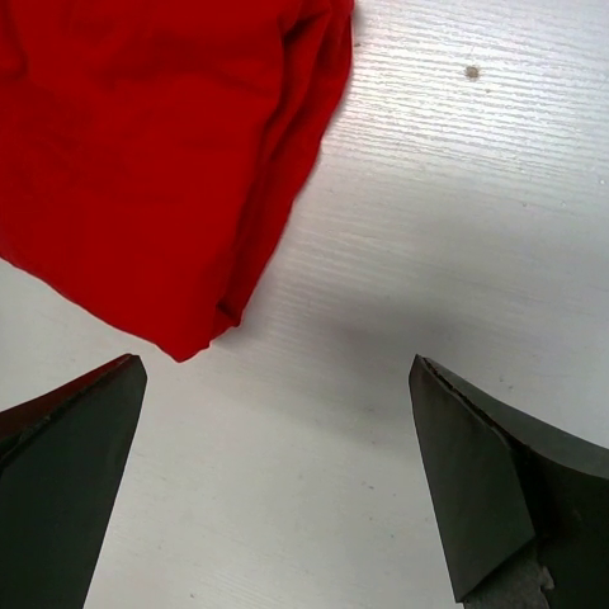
How far do the arm's fingertips sit from the cloth at (123,145)?
A. 7.8 cm
B. 15.9 cm
-> B
